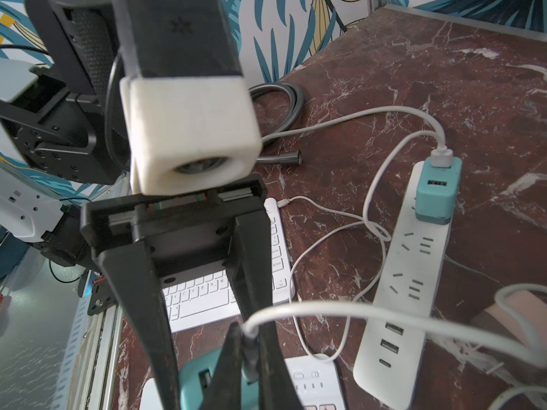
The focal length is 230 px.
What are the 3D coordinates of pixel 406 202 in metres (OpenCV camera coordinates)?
(0.138, -0.003, 0.261)

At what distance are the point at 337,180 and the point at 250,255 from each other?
251 millimetres

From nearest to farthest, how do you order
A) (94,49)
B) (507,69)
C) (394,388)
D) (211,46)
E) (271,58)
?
(211,46) → (94,49) → (394,388) → (507,69) → (271,58)

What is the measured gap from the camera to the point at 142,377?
0.979 ft

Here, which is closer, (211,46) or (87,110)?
(211,46)

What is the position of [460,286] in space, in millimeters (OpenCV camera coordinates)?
(166, 68, 229)

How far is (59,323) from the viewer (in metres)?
0.420

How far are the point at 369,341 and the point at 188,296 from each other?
0.800 ft

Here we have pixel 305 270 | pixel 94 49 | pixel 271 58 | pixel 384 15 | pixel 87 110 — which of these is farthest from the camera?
pixel 271 58

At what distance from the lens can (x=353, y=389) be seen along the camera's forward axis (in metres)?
0.217

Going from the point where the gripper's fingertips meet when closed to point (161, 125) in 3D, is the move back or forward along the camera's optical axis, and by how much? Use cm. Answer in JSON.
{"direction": "back", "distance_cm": 4.4}

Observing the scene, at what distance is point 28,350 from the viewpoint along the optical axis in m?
0.414

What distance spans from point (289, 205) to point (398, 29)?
401mm

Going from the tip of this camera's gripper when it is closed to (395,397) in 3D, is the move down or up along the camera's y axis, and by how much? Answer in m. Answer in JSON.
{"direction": "down", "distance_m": 0.085}

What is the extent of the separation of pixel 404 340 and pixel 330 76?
17.72 inches

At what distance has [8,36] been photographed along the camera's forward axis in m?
0.401

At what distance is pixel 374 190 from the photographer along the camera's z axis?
1.019 ft

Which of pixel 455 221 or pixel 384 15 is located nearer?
pixel 455 221

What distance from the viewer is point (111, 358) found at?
331 mm

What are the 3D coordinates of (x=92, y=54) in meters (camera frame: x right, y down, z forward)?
(-0.097, -0.075, 0.111)

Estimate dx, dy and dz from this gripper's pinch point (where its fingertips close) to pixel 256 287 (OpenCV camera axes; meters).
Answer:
(0.001, -0.011, 0.022)

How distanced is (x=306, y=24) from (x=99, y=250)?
2.181 feet

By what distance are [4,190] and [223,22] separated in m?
0.414

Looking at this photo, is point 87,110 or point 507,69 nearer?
point 87,110

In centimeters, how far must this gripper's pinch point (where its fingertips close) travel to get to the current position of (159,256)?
6.7

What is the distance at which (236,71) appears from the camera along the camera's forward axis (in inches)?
2.47

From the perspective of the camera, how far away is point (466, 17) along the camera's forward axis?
43.5 centimetres
